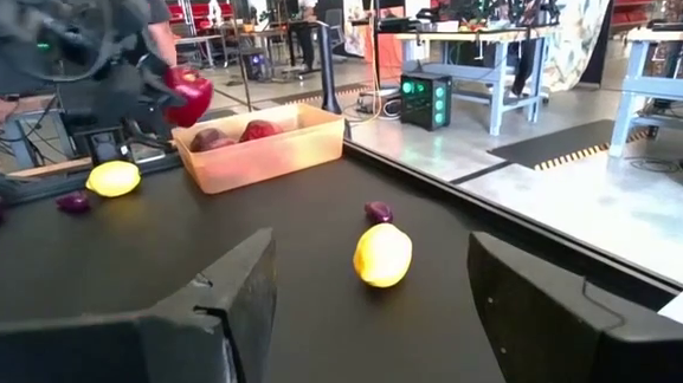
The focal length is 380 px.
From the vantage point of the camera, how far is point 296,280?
0.366 meters

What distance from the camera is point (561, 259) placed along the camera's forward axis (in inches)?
14.13

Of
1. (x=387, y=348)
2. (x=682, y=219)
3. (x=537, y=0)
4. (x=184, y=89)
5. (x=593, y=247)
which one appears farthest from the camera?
(x=537, y=0)

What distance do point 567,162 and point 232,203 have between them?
9.346 feet

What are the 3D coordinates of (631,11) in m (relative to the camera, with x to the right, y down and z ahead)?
(3.575, -2.223, 4.590)

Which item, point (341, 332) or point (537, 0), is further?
point (537, 0)

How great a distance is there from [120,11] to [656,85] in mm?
3168

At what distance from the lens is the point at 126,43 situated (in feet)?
1.382

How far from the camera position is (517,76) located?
3.763 m

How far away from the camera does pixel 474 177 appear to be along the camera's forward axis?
8.688 ft

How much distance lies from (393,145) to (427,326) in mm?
3119

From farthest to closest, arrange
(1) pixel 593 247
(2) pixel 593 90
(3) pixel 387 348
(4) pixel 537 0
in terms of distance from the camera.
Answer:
(2) pixel 593 90, (4) pixel 537 0, (1) pixel 593 247, (3) pixel 387 348

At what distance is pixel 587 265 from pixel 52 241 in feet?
1.963

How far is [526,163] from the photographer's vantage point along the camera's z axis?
2800 mm

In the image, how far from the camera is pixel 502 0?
3269 mm

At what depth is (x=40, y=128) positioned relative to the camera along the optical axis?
209.8 cm

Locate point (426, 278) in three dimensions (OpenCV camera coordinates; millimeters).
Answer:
(79, 80, 353)

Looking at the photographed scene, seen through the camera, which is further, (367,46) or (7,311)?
(367,46)

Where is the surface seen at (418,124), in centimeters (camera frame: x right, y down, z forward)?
(77.1, -66.9, 381.3)

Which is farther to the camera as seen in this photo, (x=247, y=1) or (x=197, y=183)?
(x=247, y=1)

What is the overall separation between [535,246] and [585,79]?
17.150 feet

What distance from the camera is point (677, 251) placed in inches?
68.75

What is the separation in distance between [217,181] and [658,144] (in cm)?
356.0
